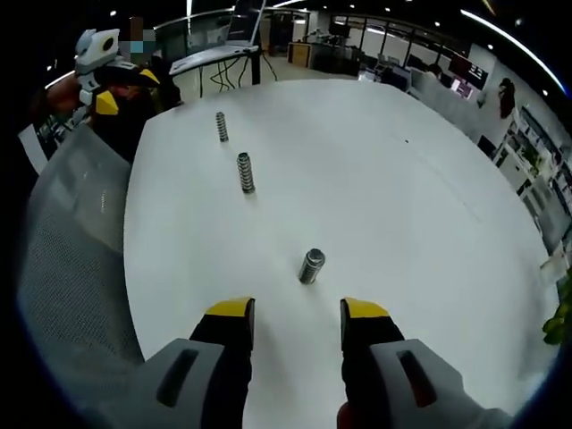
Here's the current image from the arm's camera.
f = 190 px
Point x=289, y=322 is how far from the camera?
159 mm.
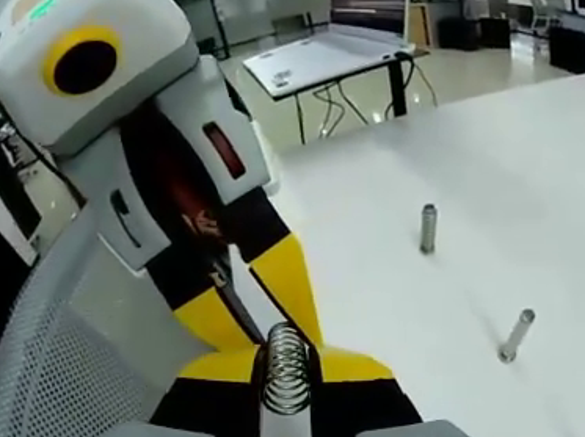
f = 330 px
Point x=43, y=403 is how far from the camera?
137 mm.
